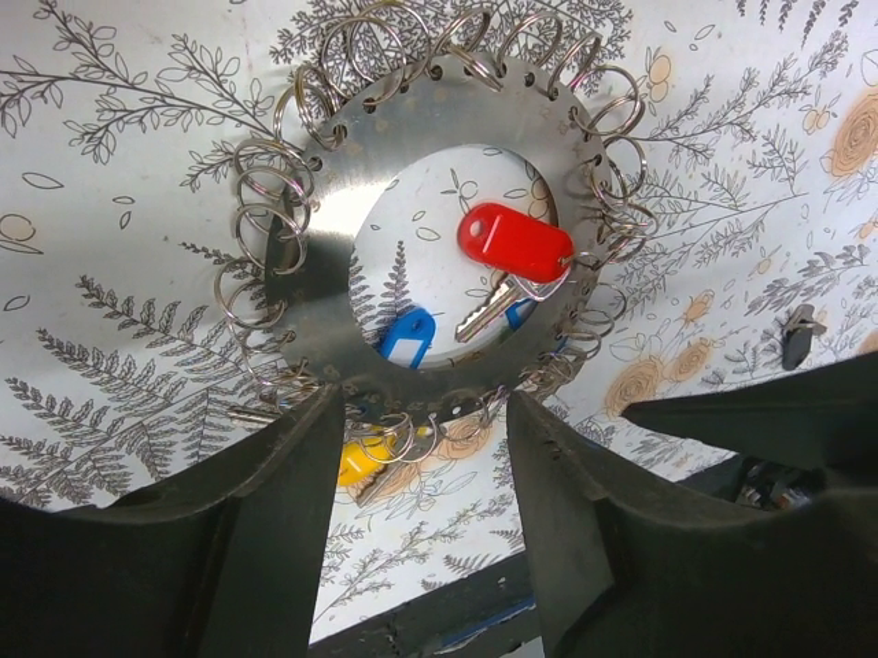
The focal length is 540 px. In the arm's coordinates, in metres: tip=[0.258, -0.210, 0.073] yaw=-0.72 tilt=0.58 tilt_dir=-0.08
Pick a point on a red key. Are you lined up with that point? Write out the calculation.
Red key: at (498, 236)
Where the gripper would land: (356, 318)
Gap right in the image ≈ 0.054 m
Gap up in the image ≈ 0.022 m
Image right, in the arm's axes = (cos(yaw), sin(yaw)) = (cos(-0.72), sin(-0.72)) = (0.752, -0.659)
Image up, in the arm's axes = (-sin(yaw), cos(yaw)) = (0.659, 0.752)
Move = gap right * image right + gap up * image up = 0.054 * (0.752, -0.659) + 0.022 * (0.659, 0.752) = (0.055, -0.019) m
Goal = tip + move = (0.258, -0.210) + (0.055, -0.019) = (0.313, -0.229) m
Distance to move = sqrt(0.055^2 + (-0.019)^2) = 0.058 m
Lined up (within 0.02 m)? 0.058 >= 0.02, so no
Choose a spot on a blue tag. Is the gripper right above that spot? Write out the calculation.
Blue tag: at (406, 343)
Where the gripper would land: (356, 318)
Gap right in the image ≈ 0.019 m
Gap up in the image ≈ -0.016 m
Image right, in the arm's axes = (cos(yaw), sin(yaw)) = (cos(-0.72), sin(-0.72)) = (0.752, -0.659)
Image up, in the arm's axes = (-sin(yaw), cos(yaw)) = (0.659, 0.752)
Move = gap right * image right + gap up * image up = 0.019 * (0.752, -0.659) + (-0.016) * (0.659, 0.752) = (0.004, -0.025) m
Goal = tip + move = (0.258, -0.210) + (0.004, -0.025) = (0.262, -0.235) m
Distance to move = sqrt(0.004^2 + (-0.025)^2) = 0.025 m
Lined up (within 0.02 m)? 0.025 >= 0.02, so no
